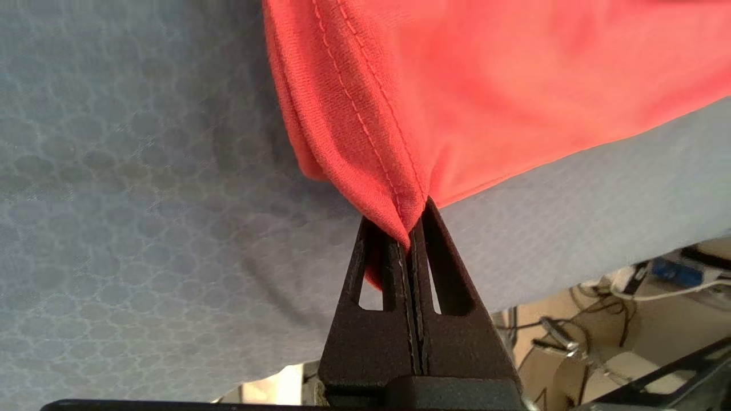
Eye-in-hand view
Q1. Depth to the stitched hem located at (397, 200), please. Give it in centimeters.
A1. 10.5 cm.

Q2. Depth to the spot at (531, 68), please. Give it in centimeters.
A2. 13.5 cm.

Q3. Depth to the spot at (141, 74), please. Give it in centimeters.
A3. 9.5 cm.

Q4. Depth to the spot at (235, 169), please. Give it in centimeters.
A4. 11.4 cm.

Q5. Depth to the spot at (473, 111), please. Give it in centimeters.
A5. 13.3 cm.

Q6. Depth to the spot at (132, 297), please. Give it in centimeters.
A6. 11.2 cm.

